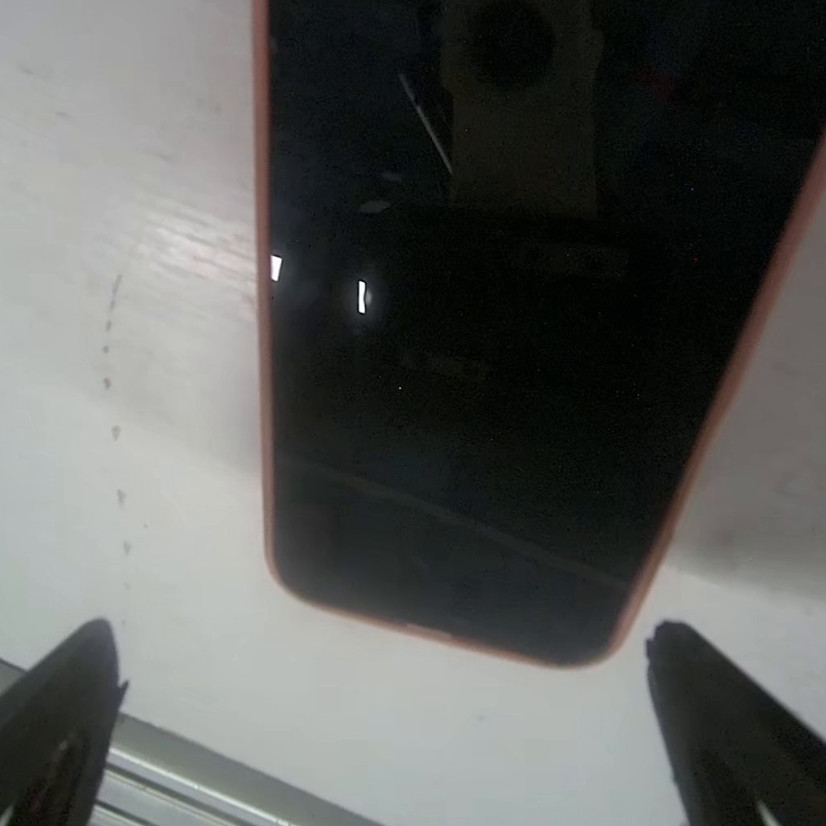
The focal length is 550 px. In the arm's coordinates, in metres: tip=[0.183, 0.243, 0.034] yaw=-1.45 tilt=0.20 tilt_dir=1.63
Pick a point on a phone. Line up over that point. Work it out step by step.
Phone: at (560, 41)
Going straight down, the gripper lands at: (398, 546)
Error right in the image: about 0.019 m
Error up in the image: about 0.088 m
Image right, in the arm's axes = (cos(yaw), sin(yaw)) = (cos(-1.45), sin(-1.45)) = (0.121, -0.993)
Image up, in the arm's axes = (-sin(yaw), cos(yaw)) = (0.993, 0.121)
Move = error right * image right + error up * image up = 0.019 * (0.121, -0.993) + 0.088 * (0.993, 0.121) = (0.090, -0.008) m
New position = tip + move = (0.183, 0.243) + (0.090, -0.008) = (0.273, 0.235) m
Distance to move = sqrt(0.090^2 + (-0.008)^2) = 0.090 m
Lined up already (within 0.02 m)? 0.090 >= 0.02, so no
